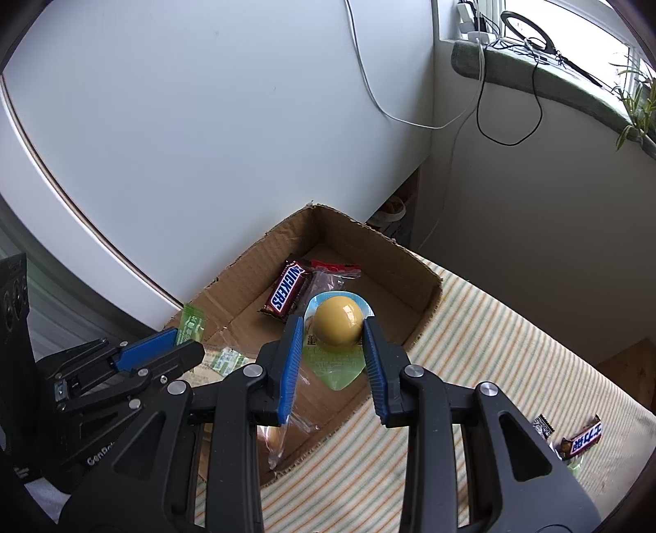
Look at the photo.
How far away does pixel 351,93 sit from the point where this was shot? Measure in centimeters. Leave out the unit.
27.8
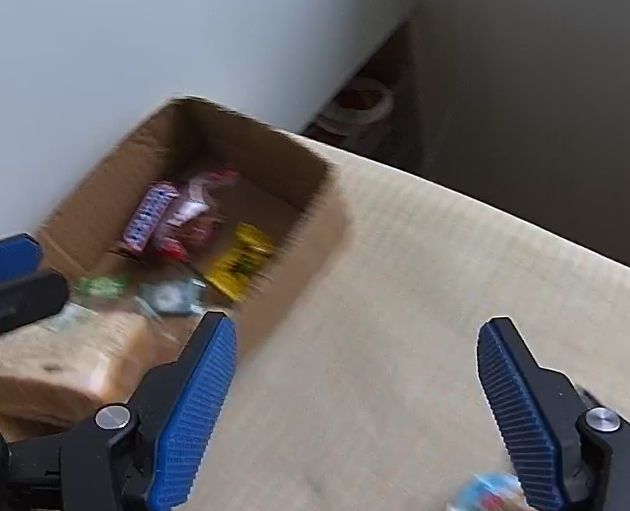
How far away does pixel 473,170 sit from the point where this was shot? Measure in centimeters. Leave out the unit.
83.5
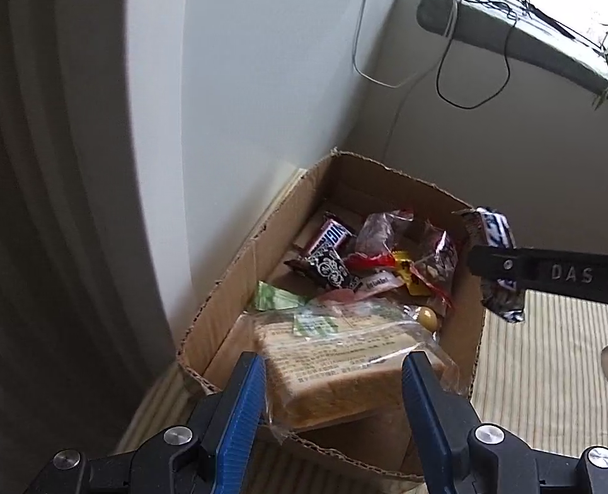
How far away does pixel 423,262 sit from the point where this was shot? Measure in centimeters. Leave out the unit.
31.8
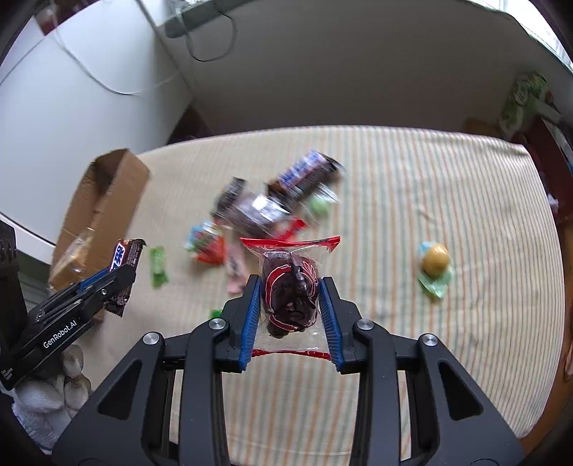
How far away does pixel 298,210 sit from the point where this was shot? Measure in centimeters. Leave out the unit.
21.5
